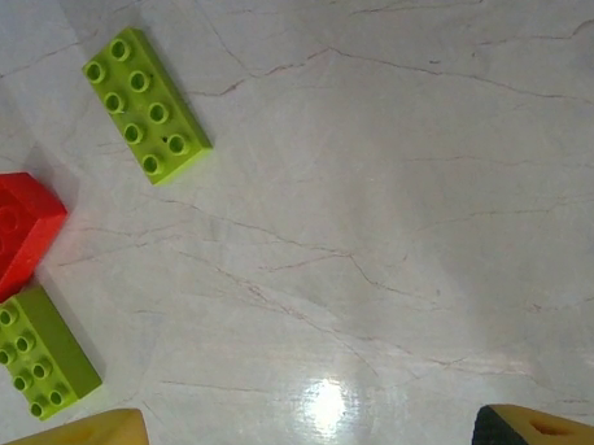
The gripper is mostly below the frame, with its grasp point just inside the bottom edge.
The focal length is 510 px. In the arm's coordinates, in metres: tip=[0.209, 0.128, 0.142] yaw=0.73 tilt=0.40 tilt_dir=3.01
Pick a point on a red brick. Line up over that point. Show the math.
Red brick: at (5, 238)
Where the gripper would land: (390, 276)
Offset right in the image ≈ -0.183 m
Offset up in the image ≈ 0.014 m
Image right, in the arm's axes = (cos(yaw), sin(yaw)) = (cos(0.73), sin(0.73)) = (0.745, 0.667)
Image up, in the arm's axes = (-sin(yaw), cos(yaw)) = (-0.667, 0.745)
Move = offset right * image right + offset up * image up = -0.183 * (0.745, 0.667) + 0.014 * (-0.667, 0.745) = (-0.146, -0.112) m
New position = tip + move = (0.209, 0.128) + (-0.146, -0.112) = (0.063, 0.016) m
Length of the move = sqrt((-0.146)^2 + (-0.112)^2) = 0.184 m
Lined up already (within 0.02 m)? 0.184 >= 0.02, so no
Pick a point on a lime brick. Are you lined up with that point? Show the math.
Lime brick: at (39, 352)
Where the gripper would land: (390, 276)
Offset right in the image ≈ -0.175 m
Offset up in the image ≈ -0.045 m
Image right, in the arm's axes = (cos(yaw), sin(yaw)) = (cos(0.73), sin(0.73)) = (0.745, 0.667)
Image up, in the arm's axes = (-sin(yaw), cos(yaw)) = (-0.667, 0.745)
Move = offset right * image right + offset up * image up = -0.175 * (0.745, 0.667) + (-0.045) * (-0.667, 0.745) = (-0.100, -0.150) m
New position = tip + move = (0.209, 0.128) + (-0.100, -0.150) = (0.109, -0.022) m
Length of the move = sqrt((-0.100)^2 + (-0.150)^2) = 0.180 m
Lined up (within 0.02 m)? 0.180 >= 0.02, so no
